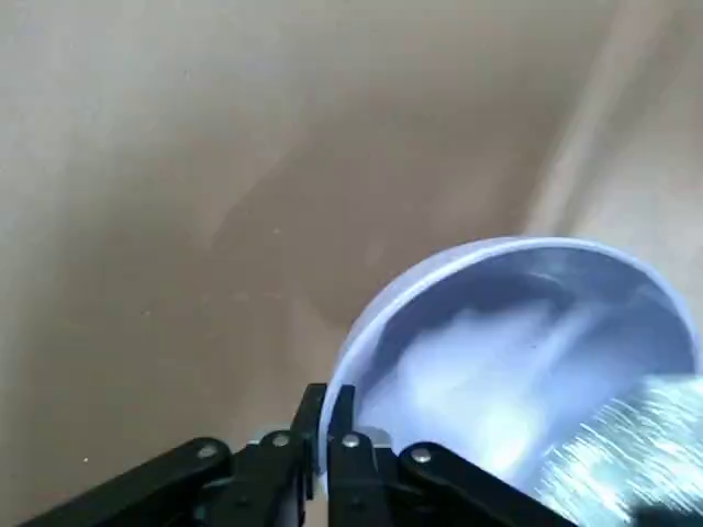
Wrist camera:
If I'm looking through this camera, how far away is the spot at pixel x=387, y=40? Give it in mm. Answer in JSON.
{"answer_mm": 159}
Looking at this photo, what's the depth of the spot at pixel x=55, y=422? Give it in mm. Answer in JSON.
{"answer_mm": 181}
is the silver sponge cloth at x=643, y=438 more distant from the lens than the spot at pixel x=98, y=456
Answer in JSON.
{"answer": false}
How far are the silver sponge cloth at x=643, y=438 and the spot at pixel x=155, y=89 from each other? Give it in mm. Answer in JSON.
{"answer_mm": 222}
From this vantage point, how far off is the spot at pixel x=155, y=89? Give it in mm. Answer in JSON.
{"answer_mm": 152}
